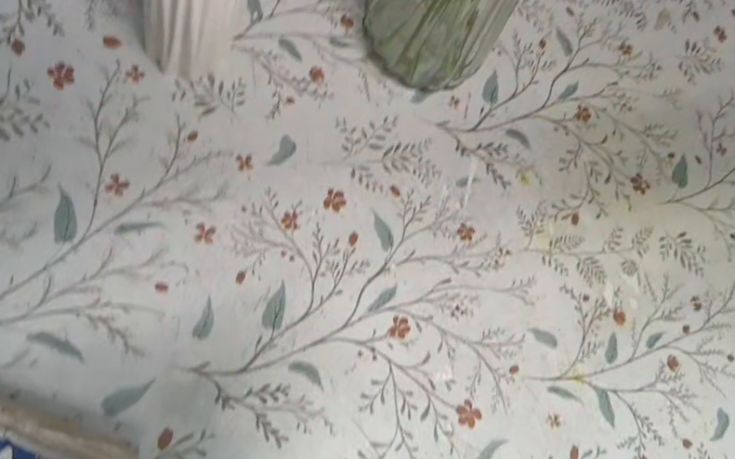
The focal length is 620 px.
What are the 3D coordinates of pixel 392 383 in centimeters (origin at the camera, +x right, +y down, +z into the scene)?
(1.7, 9.7, 43.0)

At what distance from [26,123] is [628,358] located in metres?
0.461

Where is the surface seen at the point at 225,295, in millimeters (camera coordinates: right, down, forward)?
(-92, 39, 409)

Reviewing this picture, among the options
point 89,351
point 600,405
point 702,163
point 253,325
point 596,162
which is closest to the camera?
point 89,351

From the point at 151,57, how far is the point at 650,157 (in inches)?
16.74

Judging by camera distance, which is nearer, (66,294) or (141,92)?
(66,294)

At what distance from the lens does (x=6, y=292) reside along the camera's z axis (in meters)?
0.370

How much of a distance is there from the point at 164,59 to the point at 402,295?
0.222m

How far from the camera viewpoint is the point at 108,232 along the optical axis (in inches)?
15.54

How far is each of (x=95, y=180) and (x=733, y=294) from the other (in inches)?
20.49

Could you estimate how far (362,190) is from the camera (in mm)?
456

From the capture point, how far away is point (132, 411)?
0.377m

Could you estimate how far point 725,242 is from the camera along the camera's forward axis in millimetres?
556

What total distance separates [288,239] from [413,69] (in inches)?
5.81

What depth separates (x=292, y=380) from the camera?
1.346ft

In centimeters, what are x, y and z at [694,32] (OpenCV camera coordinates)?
(32.8, -18.5, 61.0)

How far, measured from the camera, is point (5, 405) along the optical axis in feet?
1.103

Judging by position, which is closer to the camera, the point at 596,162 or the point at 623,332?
the point at 623,332

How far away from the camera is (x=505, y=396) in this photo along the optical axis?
0.454m

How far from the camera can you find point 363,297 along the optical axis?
0.438 m

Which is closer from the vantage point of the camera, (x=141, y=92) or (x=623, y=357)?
(x=141, y=92)

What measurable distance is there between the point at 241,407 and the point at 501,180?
253 mm

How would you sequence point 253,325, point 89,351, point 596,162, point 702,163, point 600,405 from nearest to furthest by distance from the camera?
point 89,351
point 253,325
point 600,405
point 596,162
point 702,163
